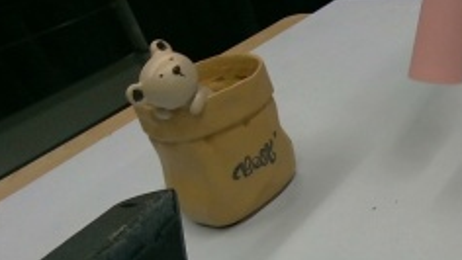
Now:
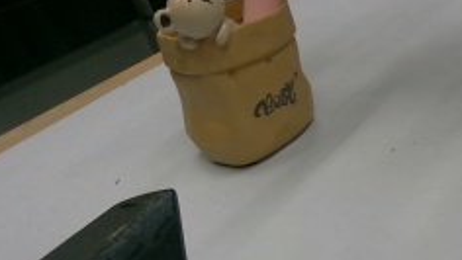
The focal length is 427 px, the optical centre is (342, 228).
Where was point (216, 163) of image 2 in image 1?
[198, 224]
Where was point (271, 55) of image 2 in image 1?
[248, 118]
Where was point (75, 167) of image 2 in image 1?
[59, 227]
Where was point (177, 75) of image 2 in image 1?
[155, 141]
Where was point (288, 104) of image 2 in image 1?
[268, 164]
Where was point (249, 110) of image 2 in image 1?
[228, 173]
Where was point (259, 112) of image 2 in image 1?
[238, 174]
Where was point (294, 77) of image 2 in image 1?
[273, 136]
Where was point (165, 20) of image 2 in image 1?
[137, 95]
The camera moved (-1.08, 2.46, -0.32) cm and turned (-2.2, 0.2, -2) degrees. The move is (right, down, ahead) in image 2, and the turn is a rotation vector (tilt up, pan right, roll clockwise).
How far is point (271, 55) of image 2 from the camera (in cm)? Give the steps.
Match in image 1: (248, 118)
Lens distortion: small
With the camera's turn undone = (248, 118) rotated by (2.2, -0.2, 2) degrees = (250, 97)
Shift in y = 97 − 55 = 42 px
Pixels from centre = 97 − 228 = -131 px
Depth = (focal length × move down − pixels from centre × move ahead) ÷ shift = (427 × 2.46 − (-131) × (-0.32)) ÷ 42 = (1050.42 − 41.92) ÷ 42 = 1008.5 ÷ 42 = 24.0 cm
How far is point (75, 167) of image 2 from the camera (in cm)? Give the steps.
Match in image 1: (59, 227)
Lens distortion: small
With the camera's turn undone = (59, 227) rotated by (2.2, -0.2, 2) degrees = (57, 201)
Shift in y = 201 − 167 = 34 px
Pixels from centre = 201 − 228 = -27 px
Depth = (focal length × move down − pixels from centre × move ahead) ÷ shift = (427 × 2.46 − (-27) × (-0.32)) ÷ 34 = (1050.42 − 8.64) ÷ 34 = 1041.78 ÷ 34 = 30.6 cm
